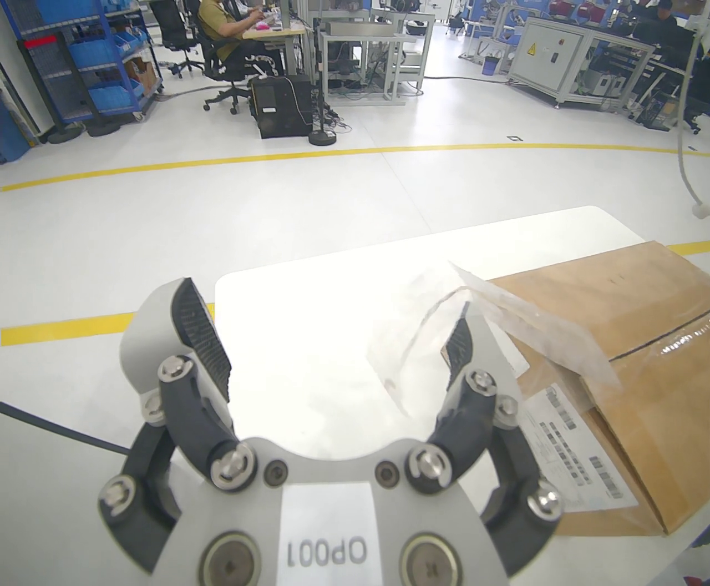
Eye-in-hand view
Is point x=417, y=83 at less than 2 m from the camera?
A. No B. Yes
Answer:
A
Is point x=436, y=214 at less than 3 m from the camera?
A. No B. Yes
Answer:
B
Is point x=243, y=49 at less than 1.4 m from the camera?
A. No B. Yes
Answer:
A
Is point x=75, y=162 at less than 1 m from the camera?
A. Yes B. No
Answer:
B
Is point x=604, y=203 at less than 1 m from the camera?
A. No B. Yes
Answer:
A
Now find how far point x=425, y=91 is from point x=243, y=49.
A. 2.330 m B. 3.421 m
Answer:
A
